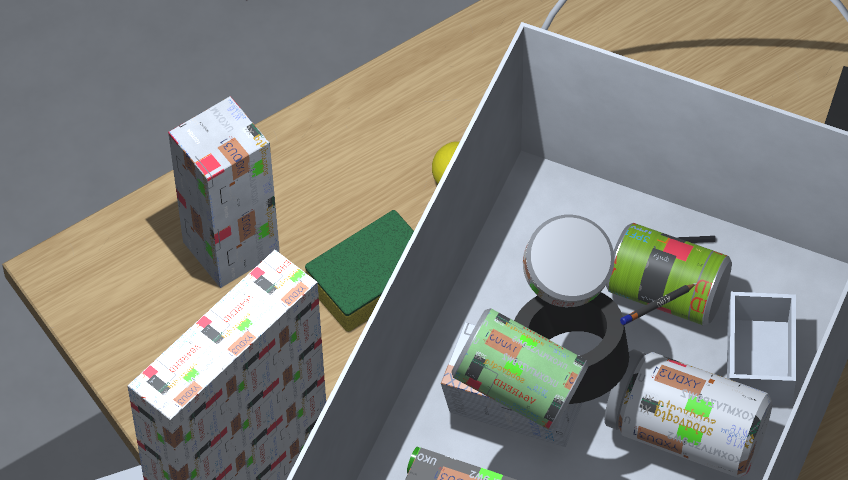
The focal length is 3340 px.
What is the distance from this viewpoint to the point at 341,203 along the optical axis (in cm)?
344.8

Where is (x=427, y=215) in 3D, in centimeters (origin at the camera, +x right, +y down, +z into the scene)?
(0.3, -2.3, 317.7)

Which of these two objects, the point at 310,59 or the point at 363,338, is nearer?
the point at 363,338

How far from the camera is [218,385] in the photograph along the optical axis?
2.988 m

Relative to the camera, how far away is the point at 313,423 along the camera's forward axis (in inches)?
126.56

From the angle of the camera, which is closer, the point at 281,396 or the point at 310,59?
the point at 281,396

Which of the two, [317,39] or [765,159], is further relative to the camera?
[317,39]

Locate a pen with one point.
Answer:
(656,304)

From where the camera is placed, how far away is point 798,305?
337.0 cm

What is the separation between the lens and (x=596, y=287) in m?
3.176

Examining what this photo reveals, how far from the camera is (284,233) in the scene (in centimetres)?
342.8

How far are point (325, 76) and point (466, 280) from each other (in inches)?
44.07

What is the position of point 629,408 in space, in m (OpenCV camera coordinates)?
(0.198, 0.163, 3.226)

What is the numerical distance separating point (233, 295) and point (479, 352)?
23.9cm

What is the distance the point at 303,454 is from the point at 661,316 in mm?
494

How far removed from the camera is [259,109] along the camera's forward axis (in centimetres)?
443.8

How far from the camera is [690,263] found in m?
3.311

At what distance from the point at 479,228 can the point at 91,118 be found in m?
1.146

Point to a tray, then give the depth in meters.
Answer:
(763, 343), 3.342 meters
